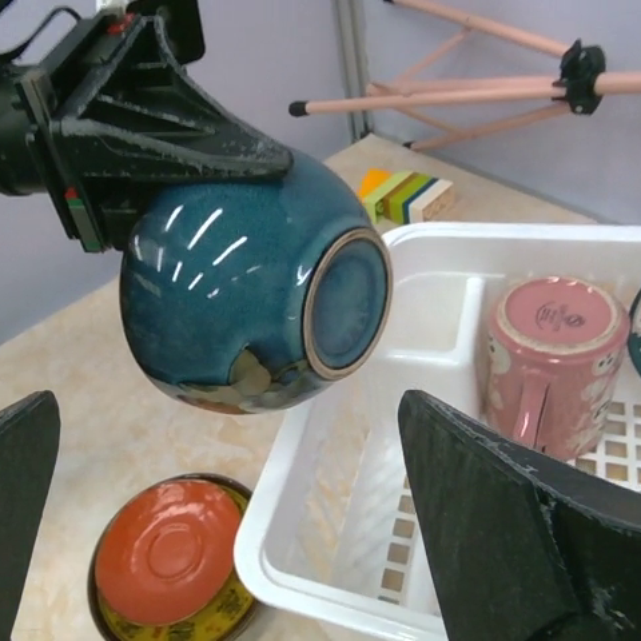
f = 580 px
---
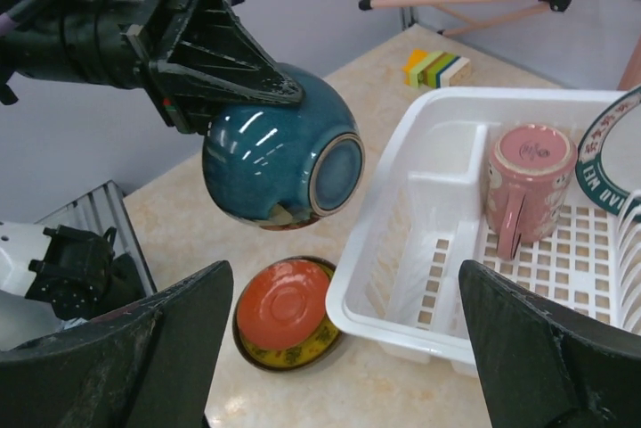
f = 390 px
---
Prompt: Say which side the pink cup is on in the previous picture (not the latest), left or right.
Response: Right.

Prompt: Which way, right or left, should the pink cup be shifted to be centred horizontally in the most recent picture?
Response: Left.

